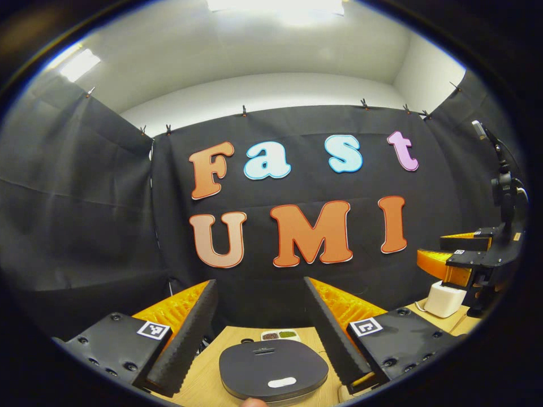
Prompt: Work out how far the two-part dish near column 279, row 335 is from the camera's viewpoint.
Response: approximately 0.575 m

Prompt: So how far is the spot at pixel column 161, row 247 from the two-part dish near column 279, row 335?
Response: approximately 0.864 m

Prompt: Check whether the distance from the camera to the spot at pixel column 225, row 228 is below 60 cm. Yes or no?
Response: no

